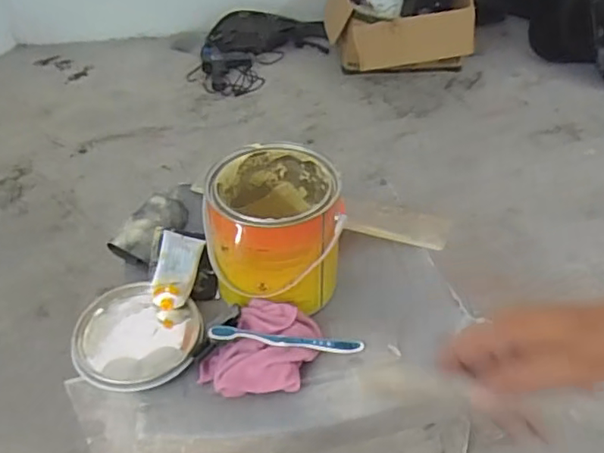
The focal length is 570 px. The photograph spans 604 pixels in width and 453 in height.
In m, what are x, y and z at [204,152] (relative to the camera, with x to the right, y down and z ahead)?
(-0.288, -0.220, 1.689)

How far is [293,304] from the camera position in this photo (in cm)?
68.6

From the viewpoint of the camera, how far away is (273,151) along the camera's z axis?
72.8 cm

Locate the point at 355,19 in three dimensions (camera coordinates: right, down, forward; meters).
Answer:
(0.168, -0.650, 1.808)

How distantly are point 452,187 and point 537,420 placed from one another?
1190mm

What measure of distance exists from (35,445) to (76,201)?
2.230 feet

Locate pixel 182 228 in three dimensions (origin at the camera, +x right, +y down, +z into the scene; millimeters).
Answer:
(-176, 3, 836)

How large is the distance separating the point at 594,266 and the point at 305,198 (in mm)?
908

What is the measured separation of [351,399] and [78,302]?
0.871m

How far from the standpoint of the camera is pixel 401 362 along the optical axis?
0.663m

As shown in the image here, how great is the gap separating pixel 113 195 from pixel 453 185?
918mm

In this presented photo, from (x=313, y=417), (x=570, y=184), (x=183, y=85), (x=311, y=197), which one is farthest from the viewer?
(x=183, y=85)

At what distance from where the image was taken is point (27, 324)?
123.4cm

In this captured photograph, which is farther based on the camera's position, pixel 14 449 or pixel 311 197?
pixel 14 449

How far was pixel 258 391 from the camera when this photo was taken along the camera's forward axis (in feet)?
2.049

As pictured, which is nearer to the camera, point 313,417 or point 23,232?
point 313,417

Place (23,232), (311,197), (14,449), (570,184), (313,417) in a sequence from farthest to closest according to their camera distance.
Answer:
1. (570,184)
2. (23,232)
3. (14,449)
4. (311,197)
5. (313,417)

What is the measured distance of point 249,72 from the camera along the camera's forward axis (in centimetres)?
199.4

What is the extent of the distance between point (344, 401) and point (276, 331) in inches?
4.26

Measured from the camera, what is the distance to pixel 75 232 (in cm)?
143.2

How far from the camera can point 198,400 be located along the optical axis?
63.4 centimetres

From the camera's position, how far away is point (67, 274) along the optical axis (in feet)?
4.543

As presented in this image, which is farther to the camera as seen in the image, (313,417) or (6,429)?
(6,429)
